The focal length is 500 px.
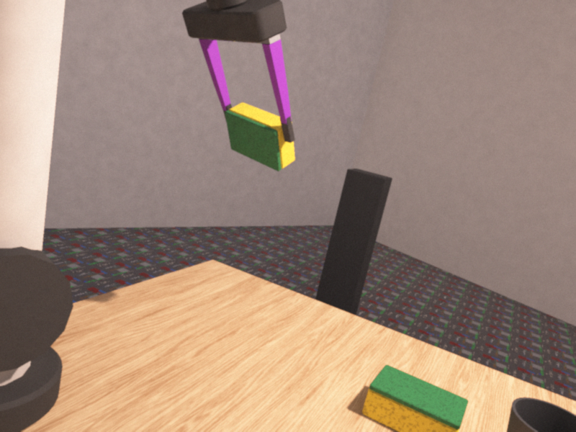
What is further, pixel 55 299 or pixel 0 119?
pixel 55 299

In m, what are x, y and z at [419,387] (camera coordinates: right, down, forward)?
(0.157, 0.205, 0.593)

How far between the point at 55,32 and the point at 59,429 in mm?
347

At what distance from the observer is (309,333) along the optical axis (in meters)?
0.77

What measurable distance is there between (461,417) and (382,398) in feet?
0.29

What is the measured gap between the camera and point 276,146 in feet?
1.89

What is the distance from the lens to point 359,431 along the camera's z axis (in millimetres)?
551

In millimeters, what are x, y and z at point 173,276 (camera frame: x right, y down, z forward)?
(-201, 106, 872)

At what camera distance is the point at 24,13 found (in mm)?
367

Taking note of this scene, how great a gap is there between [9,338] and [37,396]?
0.215 ft

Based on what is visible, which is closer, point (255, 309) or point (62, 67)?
point (255, 309)

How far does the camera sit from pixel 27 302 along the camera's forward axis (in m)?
0.42

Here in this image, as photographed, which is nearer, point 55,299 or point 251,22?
point 55,299

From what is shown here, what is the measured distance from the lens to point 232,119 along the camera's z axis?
0.61 m

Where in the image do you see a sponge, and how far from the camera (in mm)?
(258, 136), 586 mm

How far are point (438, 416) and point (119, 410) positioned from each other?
1.106 ft

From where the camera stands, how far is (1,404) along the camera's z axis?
0.42 meters

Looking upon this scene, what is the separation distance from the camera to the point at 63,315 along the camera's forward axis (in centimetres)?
44.2
